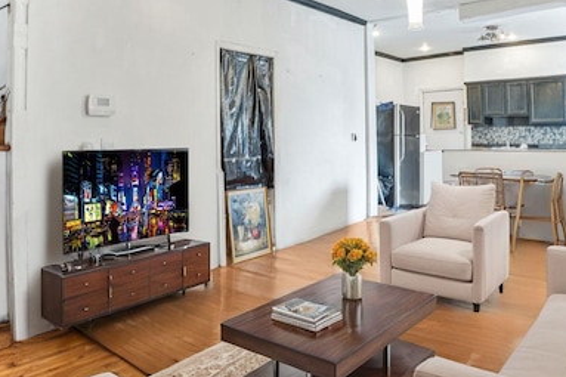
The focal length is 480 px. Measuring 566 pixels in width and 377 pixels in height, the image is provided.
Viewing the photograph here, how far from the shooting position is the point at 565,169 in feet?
18.1

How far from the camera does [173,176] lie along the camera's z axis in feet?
12.9

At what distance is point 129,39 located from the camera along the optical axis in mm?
3923

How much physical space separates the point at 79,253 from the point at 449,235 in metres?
2.91

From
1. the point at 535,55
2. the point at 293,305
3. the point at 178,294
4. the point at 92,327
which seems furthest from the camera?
the point at 535,55

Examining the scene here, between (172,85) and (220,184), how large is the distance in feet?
3.59

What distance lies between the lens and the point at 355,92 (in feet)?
22.3

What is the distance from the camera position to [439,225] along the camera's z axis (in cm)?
401

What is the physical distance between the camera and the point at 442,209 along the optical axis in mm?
4032

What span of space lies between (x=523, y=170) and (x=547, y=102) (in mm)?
3492

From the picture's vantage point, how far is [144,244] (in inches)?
159

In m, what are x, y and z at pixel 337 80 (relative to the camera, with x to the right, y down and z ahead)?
(0.75, -1.49, 6.44)

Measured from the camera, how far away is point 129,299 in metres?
3.53

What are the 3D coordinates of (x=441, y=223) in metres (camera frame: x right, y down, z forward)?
(1.33, 0.29, 4.00)

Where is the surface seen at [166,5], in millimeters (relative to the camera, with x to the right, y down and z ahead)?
(-1047, -1649, 4197)

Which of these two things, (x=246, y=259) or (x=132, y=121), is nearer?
(x=132, y=121)

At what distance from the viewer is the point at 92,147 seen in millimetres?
3721

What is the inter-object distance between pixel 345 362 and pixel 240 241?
316 centimetres

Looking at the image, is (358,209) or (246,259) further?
(358,209)

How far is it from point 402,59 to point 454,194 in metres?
7.12

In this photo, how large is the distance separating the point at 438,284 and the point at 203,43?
119 inches

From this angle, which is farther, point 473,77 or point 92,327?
point 473,77

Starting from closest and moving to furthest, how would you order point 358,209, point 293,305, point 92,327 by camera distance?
1. point 293,305
2. point 92,327
3. point 358,209
